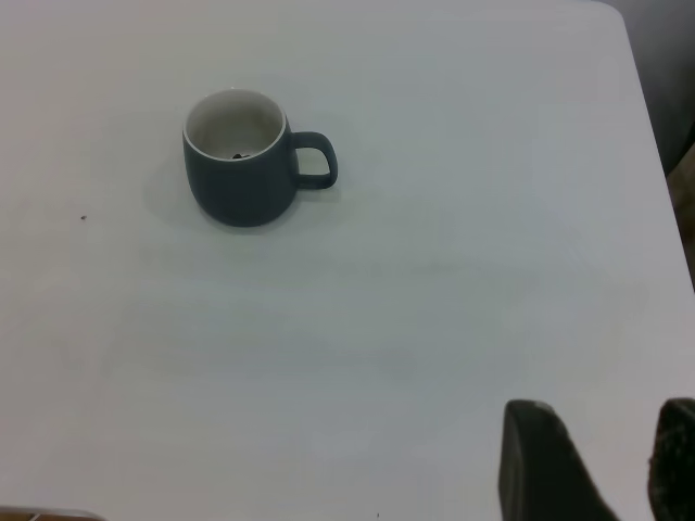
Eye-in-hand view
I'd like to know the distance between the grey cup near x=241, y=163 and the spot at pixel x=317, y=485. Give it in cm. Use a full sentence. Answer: The real-world distance between the grey cup near x=241, y=163 and the spot at pixel x=317, y=485 is approximately 23.5 cm.
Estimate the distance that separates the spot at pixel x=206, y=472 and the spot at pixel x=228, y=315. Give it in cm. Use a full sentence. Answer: Between the spot at pixel x=206, y=472 and the spot at pixel x=228, y=315, the distance is 12.0 cm.
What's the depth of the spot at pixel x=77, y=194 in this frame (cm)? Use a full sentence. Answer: From where the picture was taken, the spot at pixel x=77, y=194 is about 57.3 cm away.
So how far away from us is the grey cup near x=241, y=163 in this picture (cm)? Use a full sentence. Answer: The depth at the grey cup near x=241, y=163 is 48.8 cm.
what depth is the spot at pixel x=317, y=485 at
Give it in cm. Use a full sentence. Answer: The distance from the camera to the spot at pixel x=317, y=485 is 44.8 cm.
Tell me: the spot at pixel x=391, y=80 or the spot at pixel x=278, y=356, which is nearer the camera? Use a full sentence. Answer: When the spot at pixel x=391, y=80 and the spot at pixel x=278, y=356 are compared by distance to the camera, the closer is the spot at pixel x=278, y=356.
